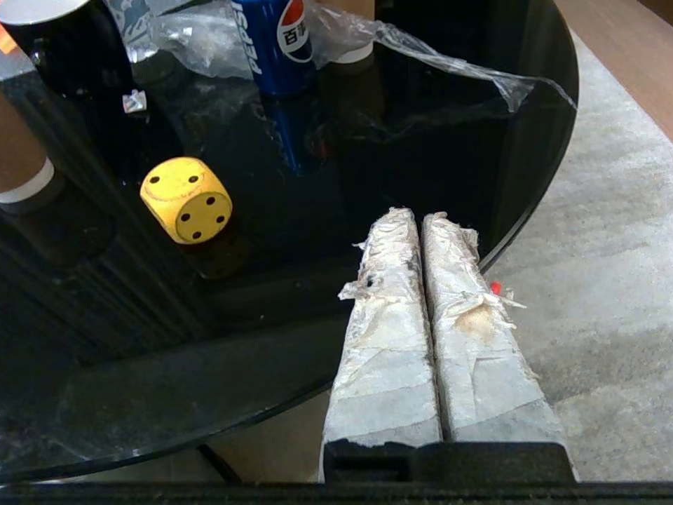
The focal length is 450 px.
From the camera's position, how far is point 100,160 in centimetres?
44.7

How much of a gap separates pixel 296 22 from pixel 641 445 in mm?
705

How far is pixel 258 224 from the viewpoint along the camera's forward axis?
1.233 ft

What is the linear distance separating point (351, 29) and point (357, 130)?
100 mm

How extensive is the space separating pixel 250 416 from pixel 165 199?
0.538 ft

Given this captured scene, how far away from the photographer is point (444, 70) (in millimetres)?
463

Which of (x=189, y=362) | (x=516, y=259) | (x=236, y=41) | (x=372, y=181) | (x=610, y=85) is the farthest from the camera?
(x=610, y=85)

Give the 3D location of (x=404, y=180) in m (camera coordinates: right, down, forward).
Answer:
(0.058, -0.061, 0.382)

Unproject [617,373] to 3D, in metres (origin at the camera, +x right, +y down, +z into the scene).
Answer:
(0.440, 0.190, 0.665)

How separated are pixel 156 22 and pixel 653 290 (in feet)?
2.76

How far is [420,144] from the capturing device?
0.41m

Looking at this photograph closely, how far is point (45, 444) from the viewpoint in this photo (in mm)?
292

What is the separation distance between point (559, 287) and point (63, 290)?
28.55 inches

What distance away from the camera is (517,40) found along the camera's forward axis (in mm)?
478

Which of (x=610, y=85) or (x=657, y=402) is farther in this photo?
(x=610, y=85)

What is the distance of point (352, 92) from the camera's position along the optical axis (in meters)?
0.46

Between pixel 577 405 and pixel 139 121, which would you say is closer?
pixel 139 121

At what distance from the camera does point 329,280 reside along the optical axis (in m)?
0.33

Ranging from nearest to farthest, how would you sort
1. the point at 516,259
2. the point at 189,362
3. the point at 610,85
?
the point at 189,362, the point at 516,259, the point at 610,85

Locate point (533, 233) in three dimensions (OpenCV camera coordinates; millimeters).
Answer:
(381, -37, 841)

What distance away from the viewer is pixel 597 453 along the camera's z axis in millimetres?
606

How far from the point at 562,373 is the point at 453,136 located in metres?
0.47
